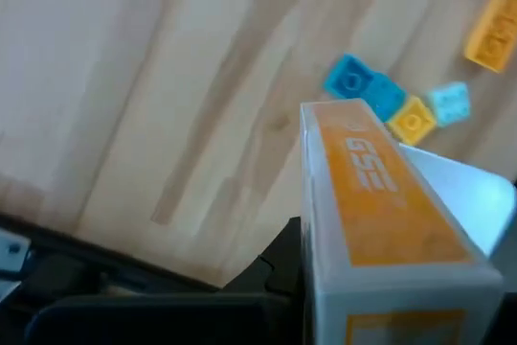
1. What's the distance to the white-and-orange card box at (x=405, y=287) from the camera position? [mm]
around 48 mm
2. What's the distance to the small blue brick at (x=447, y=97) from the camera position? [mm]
around 271 mm
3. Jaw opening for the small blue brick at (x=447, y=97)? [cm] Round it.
around 3 cm
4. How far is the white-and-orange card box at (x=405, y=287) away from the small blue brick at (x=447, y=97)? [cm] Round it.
around 26 cm
